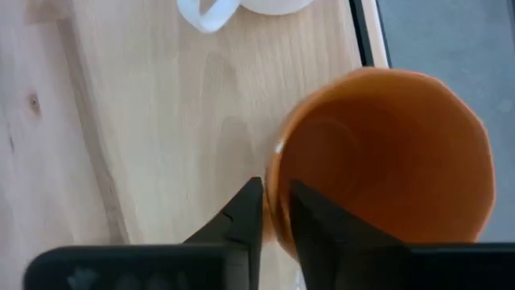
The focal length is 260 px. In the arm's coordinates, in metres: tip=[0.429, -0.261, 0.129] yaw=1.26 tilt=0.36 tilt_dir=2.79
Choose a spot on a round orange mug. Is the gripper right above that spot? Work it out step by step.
Round orange mug: pixel (386, 157)
Spot straight below the gripper: (281, 189)
Offset right in the picture ≈ 0.064 m
Offset up in the picture ≈ 0.012 m
Picture right, in the arm's axes = (cos(yaw), sin(yaw)) = (cos(1.26), sin(1.26)) = (0.306, 0.952)
Picture up, in the arm's axes = (-sin(yaw), cos(yaw)) = (-0.952, 0.306)
Move = offset right * picture right + offset up * picture up = 0.064 * (0.306, 0.952) + 0.012 * (-0.952, 0.306) = (0.008, 0.065) m
Goal = tip + move = (0.429, -0.261) + (0.008, 0.065) = (0.437, -0.196) m
Length of the move = sqrt(0.008^2 + 0.065^2) = 0.065 m
Lined up (within 0.02 m)? 0.065 >= 0.02, so no
